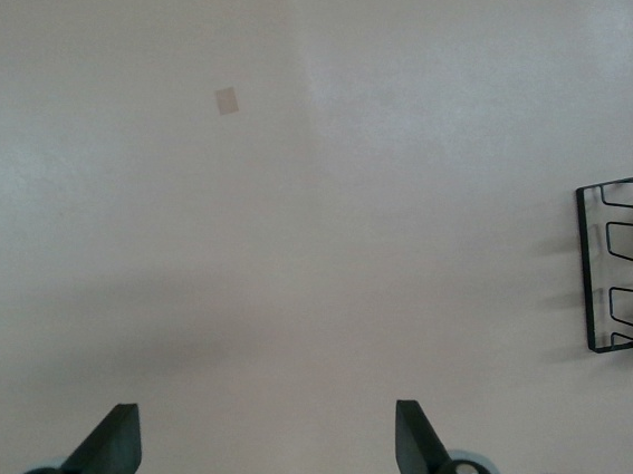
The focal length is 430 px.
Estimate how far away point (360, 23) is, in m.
0.521
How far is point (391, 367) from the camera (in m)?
0.585
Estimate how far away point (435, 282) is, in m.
0.569
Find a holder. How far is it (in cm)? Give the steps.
Pixel: (611, 264)
Opposite edges: (612, 181), (612, 350)
Size in pixels = 350 − 181 = 169 px
True size ≈ 23.0 cm
Depth = focal length × true size ÷ size in pixels = 430 × 23.0 ÷ 169 = 58.5 cm
